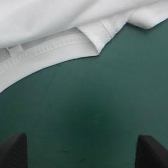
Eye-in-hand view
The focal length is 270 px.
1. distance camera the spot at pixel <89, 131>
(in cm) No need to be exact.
28 centimetres.
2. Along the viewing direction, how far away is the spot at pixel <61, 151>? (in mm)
278 millimetres.
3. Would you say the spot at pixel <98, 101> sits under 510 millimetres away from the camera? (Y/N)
Y.
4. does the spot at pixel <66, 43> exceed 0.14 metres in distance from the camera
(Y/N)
Y.
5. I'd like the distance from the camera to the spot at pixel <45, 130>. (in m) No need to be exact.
0.28 metres.
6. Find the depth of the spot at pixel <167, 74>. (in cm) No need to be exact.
28 centimetres.
